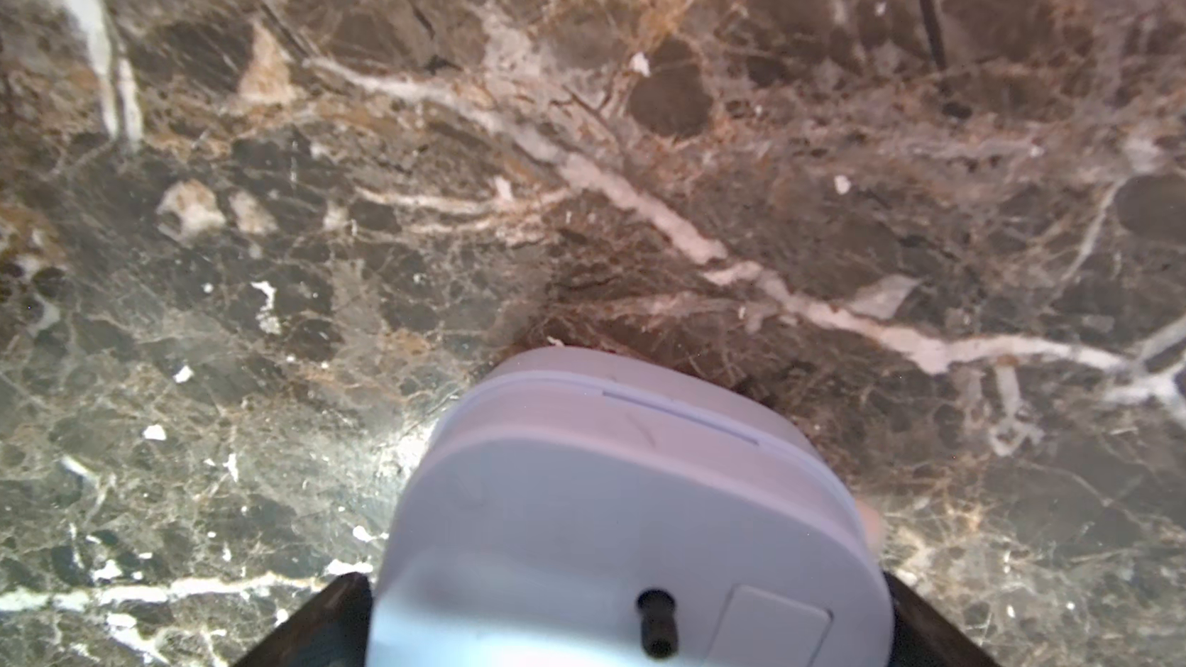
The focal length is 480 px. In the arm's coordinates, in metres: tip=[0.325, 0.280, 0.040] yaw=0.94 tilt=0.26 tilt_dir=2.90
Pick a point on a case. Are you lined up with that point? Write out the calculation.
Case: at (620, 511)
Where the gripper would land: (613, 595)
Error right in the image: about 0.003 m
Error up in the image: about 0.027 m
Image right, in the arm's axes = (cos(yaw), sin(yaw)) = (cos(0.94), sin(0.94)) = (0.590, 0.808)
Image up, in the arm's axes = (-sin(yaw), cos(yaw)) = (-0.808, 0.590)
Move = error right * image right + error up * image up = 0.003 * (0.590, 0.808) + 0.027 * (-0.808, 0.590) = (-0.020, 0.018) m
Target = tip + move = (0.325, 0.280) + (-0.020, 0.018) = (0.305, 0.298) m
Distance to move = sqrt((-0.020)^2 + 0.018^2) = 0.027 m
Lined up (within 0.02 m)? 0.027 >= 0.02, so no
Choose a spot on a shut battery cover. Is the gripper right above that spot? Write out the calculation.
Shut battery cover: at (769, 652)
Where the gripper would land: (613, 595)
Error right in the image: about 0.028 m
Error up in the image: about 0.003 m
Image right, in the arm's axes = (cos(yaw), sin(yaw)) = (cos(0.94), sin(0.94)) = (0.590, 0.808)
Image up, in the arm's axes = (-sin(yaw), cos(yaw)) = (-0.808, 0.590)
Move = error right * image right + error up * image up = 0.028 * (0.590, 0.808) + 0.003 * (-0.808, 0.590) = (0.014, 0.024) m
Target = tip + move = (0.325, 0.280) + (0.014, 0.024) = (0.339, 0.304) m
Distance to move = sqrt(0.014^2 + 0.024^2) = 0.028 m
Lined up (within 0.02 m)? 0.028 >= 0.02, so no
